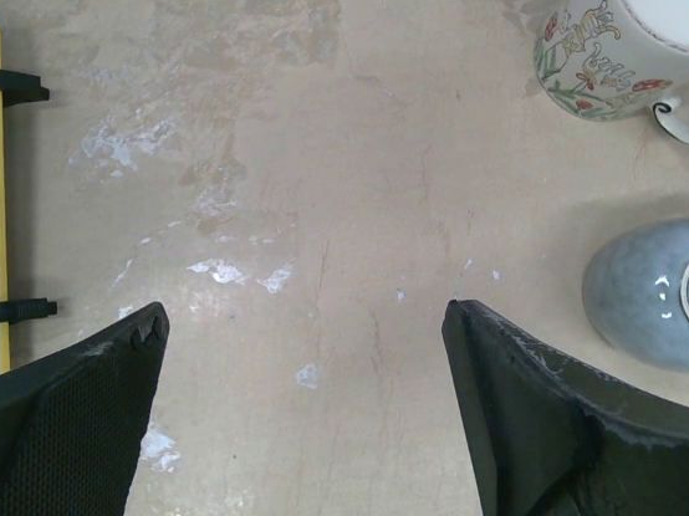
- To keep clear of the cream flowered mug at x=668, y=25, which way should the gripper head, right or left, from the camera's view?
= left
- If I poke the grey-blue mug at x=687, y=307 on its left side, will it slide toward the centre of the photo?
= no
